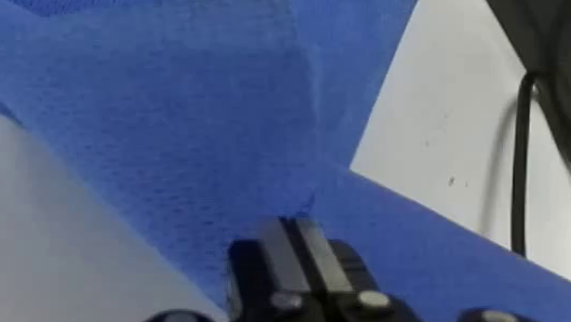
The point at column 323, row 291 has a depth from the camera of 13.6 cm.
Looking through the camera, the point at column 510, row 199 is about 53.3 cm away.
Along the camera's viewing axis, the point at column 437, row 176 is 47.7 cm out.
The segment joining the point at column 512, row 107 and the point at column 510, row 199 has a length of 6.1 cm.
The depth at the point at column 362, row 103 is 42.1 cm.
